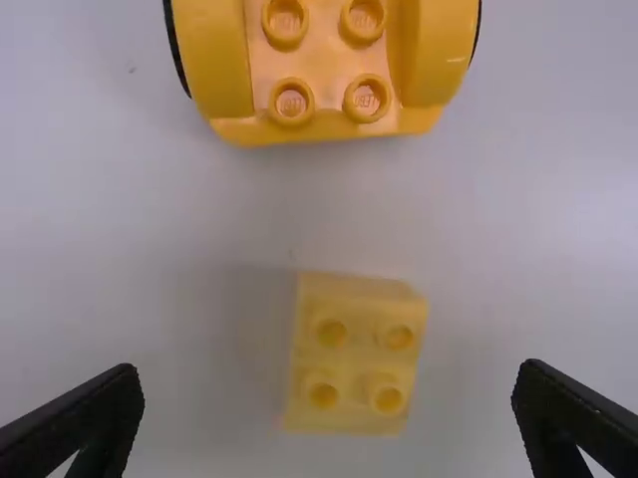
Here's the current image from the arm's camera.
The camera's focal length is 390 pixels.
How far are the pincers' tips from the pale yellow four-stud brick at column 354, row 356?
0.9 centimeters
